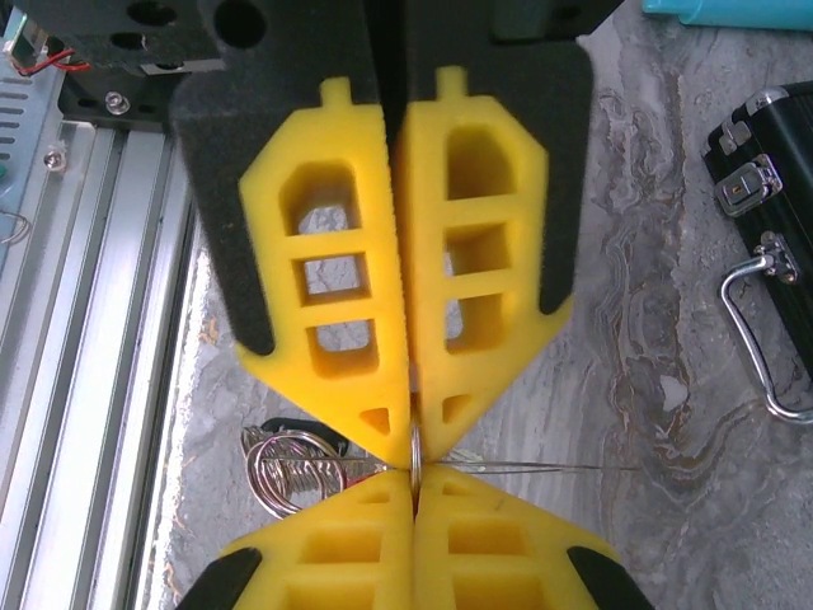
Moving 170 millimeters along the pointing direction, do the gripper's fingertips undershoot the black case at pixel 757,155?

yes

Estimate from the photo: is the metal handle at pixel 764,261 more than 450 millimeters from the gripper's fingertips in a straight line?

no

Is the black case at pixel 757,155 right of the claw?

yes

